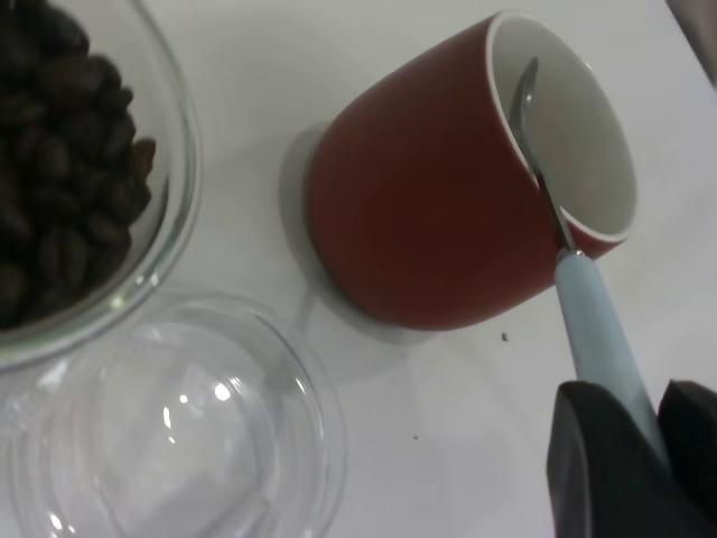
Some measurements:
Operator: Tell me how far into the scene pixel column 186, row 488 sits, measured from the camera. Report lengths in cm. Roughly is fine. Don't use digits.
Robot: Nineteen centimetres.
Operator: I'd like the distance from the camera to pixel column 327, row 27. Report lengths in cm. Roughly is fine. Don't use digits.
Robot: Thirty centimetres.
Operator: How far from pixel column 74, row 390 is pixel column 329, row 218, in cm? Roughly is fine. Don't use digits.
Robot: Nine centimetres.
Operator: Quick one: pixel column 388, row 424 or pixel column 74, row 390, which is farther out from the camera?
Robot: Pixel column 388, row 424.
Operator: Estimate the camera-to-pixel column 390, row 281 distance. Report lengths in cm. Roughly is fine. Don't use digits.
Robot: Twenty-two centimetres.
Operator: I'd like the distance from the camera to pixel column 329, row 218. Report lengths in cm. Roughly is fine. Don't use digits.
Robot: Twenty-three centimetres.
